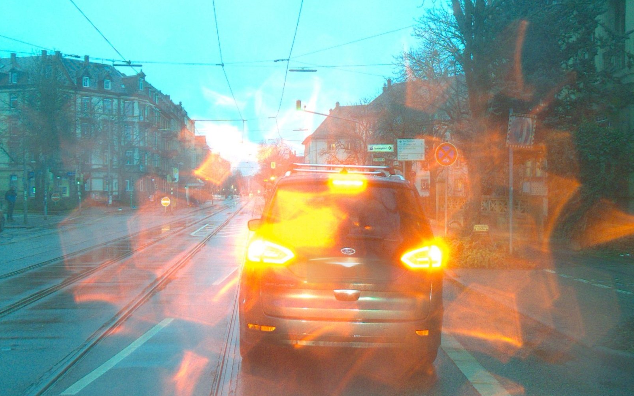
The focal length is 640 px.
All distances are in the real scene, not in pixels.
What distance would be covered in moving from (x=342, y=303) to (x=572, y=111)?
1723 centimetres

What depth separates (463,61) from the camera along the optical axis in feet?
54.4

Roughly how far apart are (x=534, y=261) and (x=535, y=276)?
5.95 ft

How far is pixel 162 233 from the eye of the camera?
46.4 m

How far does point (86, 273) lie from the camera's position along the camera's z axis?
1252cm

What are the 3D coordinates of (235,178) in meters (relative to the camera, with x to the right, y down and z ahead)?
(-6.07, -1.38, 47.50)

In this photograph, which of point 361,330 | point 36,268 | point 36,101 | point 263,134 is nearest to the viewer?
point 361,330

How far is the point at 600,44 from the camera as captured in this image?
20.2 m

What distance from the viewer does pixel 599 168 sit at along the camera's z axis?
1615 centimetres

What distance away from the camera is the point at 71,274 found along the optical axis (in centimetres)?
1272

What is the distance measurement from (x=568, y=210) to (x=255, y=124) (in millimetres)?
32941

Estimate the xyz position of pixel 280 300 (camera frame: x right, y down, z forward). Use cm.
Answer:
(-30, 79, 515)

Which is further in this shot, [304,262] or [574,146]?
[574,146]

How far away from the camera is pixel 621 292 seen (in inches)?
409

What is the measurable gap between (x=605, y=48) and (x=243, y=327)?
22.8 m

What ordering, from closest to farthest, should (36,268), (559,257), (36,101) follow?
1. (36,268)
2. (559,257)
3. (36,101)

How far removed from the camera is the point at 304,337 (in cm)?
506

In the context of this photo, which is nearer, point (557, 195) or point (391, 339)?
point (391, 339)

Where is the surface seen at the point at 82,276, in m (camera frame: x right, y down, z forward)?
(-4.49, 1.42, 12.22)

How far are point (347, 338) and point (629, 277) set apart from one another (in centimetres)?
868

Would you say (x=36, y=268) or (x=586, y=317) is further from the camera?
(x=36, y=268)

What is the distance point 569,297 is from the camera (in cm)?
1024

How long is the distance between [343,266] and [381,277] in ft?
1.06
